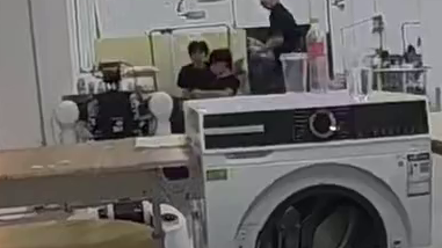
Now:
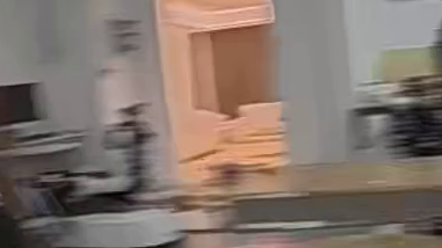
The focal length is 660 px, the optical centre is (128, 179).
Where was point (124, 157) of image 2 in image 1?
out of view
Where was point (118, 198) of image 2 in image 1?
out of view
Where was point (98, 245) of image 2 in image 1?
out of view
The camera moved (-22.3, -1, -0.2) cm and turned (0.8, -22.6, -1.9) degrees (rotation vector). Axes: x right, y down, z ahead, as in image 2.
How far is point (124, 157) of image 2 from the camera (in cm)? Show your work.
Same point in image 1: out of view, so can't triangulate
Depth by eye ≈ 405.9 cm
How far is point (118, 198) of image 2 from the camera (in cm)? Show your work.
Same point in image 1: out of view, so can't triangulate
Depth by eye ≈ 420.0 cm
